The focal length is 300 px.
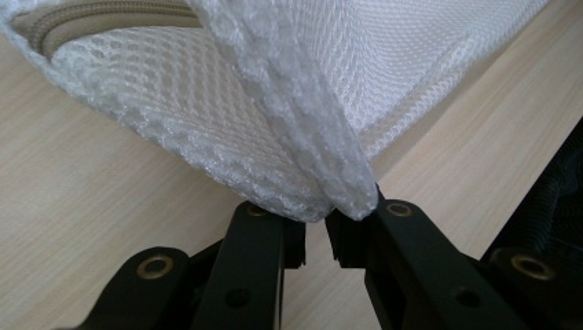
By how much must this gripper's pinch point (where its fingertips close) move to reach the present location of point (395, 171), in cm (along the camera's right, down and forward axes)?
(4.5, 0.1, 4.6)

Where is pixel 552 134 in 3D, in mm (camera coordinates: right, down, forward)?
(157, -19, 179)

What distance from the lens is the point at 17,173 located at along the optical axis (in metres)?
0.131

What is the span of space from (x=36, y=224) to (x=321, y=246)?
126 millimetres

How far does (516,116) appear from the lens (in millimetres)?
177

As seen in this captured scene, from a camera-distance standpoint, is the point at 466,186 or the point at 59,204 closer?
the point at 59,204

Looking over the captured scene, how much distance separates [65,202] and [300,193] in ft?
0.374

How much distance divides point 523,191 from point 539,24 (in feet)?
0.376

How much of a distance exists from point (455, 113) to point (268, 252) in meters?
0.154

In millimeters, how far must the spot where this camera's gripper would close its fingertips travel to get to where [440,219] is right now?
86

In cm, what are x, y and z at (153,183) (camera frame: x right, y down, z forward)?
(-6.5, 0.9, 13.9)

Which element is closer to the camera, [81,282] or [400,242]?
[400,242]

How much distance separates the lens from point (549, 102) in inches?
7.21

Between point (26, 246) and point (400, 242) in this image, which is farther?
point (26, 246)

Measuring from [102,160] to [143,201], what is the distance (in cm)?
2.7

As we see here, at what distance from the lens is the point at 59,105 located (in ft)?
0.457

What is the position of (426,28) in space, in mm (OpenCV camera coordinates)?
(78, -79, 172)

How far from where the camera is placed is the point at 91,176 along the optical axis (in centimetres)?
13.5

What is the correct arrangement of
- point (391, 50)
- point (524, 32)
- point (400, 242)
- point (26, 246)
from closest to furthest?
point (400, 242) < point (26, 246) < point (391, 50) < point (524, 32)

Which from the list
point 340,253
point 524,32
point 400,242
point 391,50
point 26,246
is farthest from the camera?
point 524,32

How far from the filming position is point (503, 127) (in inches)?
6.85

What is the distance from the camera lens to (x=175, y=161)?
14.2 centimetres

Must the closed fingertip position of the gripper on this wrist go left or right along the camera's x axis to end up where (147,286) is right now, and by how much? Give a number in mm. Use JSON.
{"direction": "left", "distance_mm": 36}

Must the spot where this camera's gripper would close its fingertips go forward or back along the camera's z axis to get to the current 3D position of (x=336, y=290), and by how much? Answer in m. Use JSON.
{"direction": "forward", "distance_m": 0.030}

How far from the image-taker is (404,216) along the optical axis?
72 mm

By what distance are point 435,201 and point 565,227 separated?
0.123 m

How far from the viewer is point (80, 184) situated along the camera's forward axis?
134mm
